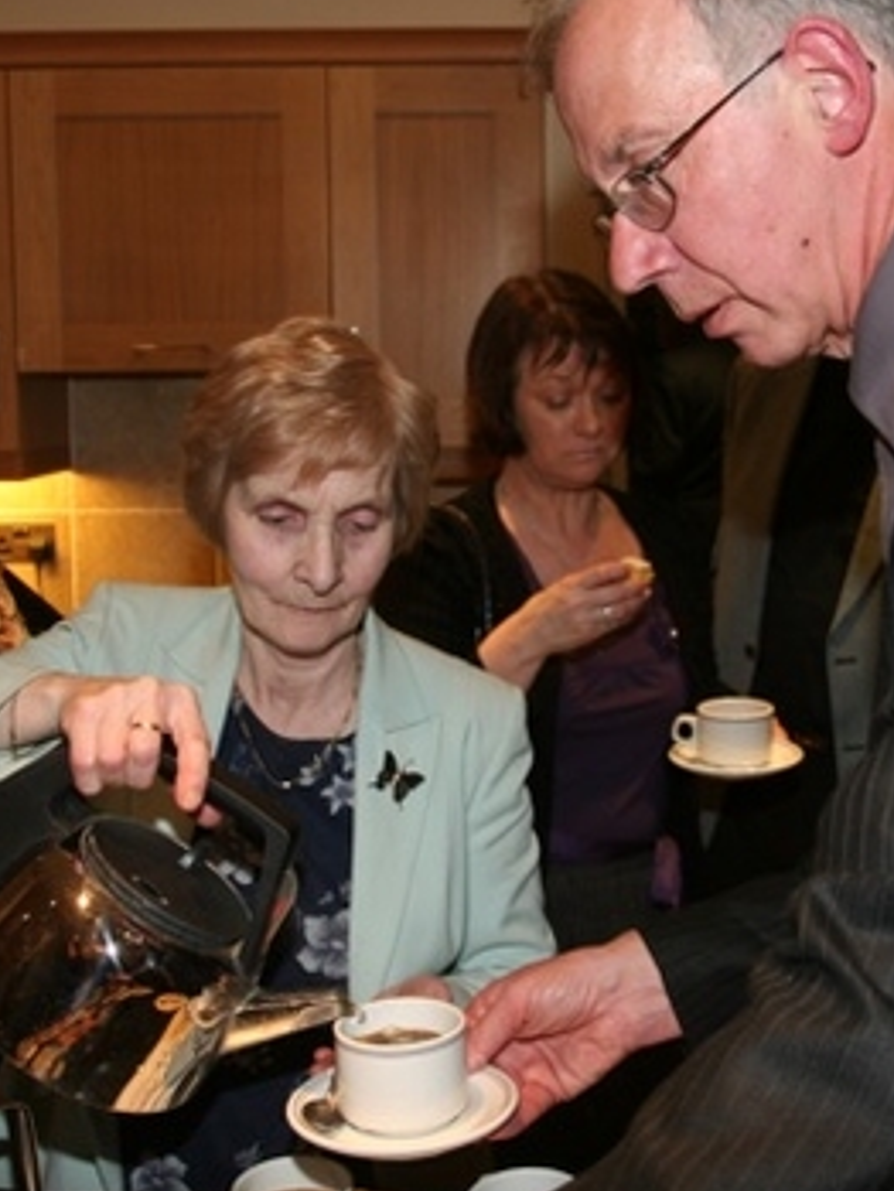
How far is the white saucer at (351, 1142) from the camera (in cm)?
119.5
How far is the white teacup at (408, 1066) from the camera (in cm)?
118.8
